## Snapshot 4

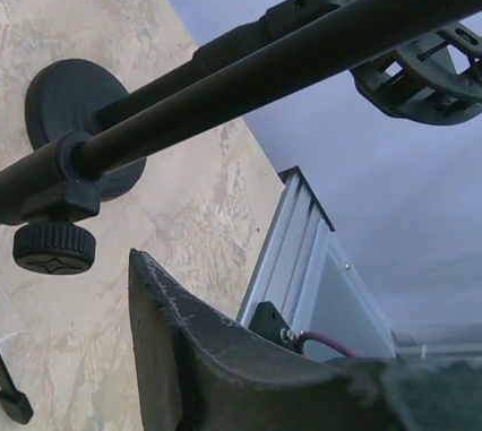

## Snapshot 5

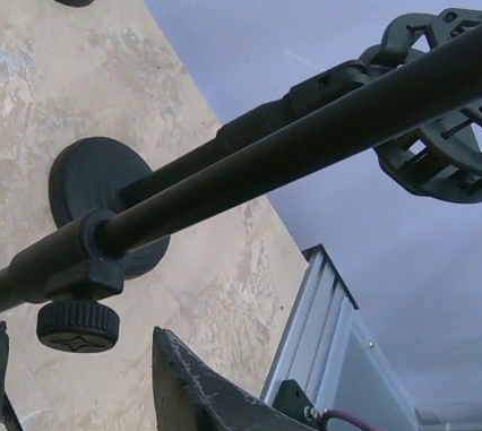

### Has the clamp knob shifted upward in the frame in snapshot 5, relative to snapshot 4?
no

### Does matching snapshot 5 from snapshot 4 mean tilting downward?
no

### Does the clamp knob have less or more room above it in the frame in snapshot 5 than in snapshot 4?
more

